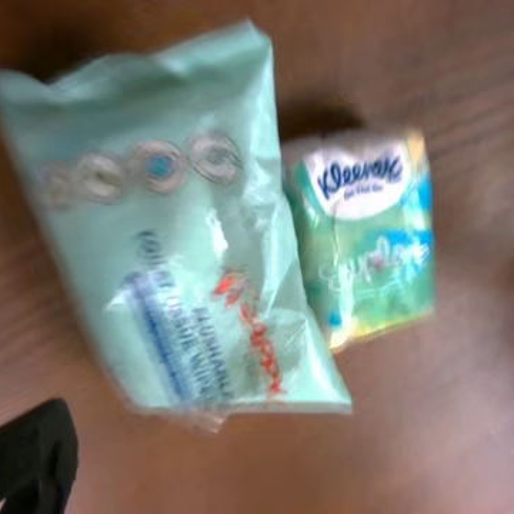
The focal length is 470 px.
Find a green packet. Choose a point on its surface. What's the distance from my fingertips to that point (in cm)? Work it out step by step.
Where the fingertips would meet: at (302, 422), depth ≈ 9.5 cm
Green packet: at (142, 137), depth ≈ 11.4 cm
Ahead = object depth - fingertip depth = 11.4 - 9.5 = 1.9 cm
Right of the fingertips ≈ -4.0 cm
Down from the fingertips ≈ -6.3 cm
Distance = √(ahead² + right² + down²) = √(1.9² + (-4.0)² + (-6.3)²) = 7.7 cm
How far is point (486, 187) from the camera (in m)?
0.205
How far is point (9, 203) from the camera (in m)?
0.143
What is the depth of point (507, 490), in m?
0.300
